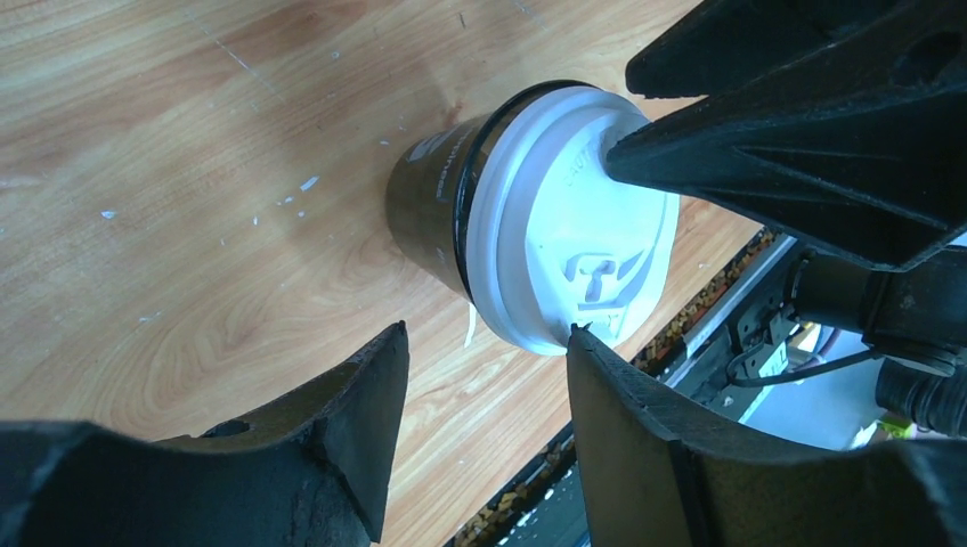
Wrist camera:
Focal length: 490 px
**At what distance from the camera does the white lid appear in metres? Number only.**
0.146

**The white lid, left or right of the fingertips, and how much in metres?**
right: 0.024

